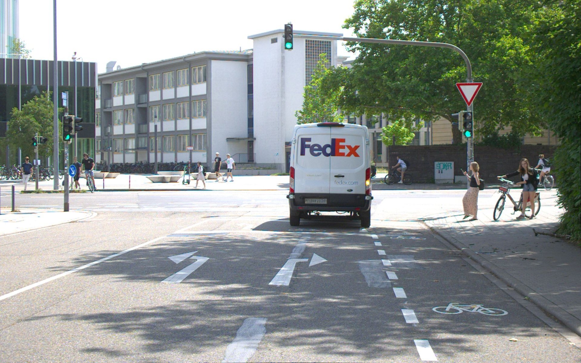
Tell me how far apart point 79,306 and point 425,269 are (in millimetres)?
6137

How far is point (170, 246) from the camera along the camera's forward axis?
19242 millimetres

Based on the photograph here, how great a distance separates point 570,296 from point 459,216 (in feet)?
60.5

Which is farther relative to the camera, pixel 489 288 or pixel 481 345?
pixel 489 288

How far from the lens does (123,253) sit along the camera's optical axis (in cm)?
1792

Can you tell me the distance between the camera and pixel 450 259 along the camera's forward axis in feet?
57.3

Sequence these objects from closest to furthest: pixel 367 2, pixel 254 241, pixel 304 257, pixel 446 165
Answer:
pixel 304 257 < pixel 254 241 < pixel 446 165 < pixel 367 2

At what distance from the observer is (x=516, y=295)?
1272 cm

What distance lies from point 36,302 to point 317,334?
3.68 m

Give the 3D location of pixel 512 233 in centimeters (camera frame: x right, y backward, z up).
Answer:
(487, -2259, -121)

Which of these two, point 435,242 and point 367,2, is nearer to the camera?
point 435,242

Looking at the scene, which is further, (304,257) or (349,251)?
(349,251)

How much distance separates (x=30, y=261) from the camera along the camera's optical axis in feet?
54.3

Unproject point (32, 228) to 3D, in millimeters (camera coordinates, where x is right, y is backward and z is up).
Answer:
(-6490, -26261, -1267)

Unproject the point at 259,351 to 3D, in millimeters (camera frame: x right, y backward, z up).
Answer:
(-238, -8441, -1407)

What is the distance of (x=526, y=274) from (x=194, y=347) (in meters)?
7.24

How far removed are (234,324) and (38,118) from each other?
6185 cm

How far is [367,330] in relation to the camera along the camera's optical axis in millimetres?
9687

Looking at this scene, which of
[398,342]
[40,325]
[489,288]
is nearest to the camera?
[398,342]

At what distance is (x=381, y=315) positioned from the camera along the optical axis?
10.8 meters

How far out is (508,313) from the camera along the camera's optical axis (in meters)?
11.1

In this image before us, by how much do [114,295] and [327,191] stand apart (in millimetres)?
12945

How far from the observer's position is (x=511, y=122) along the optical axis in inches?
2613
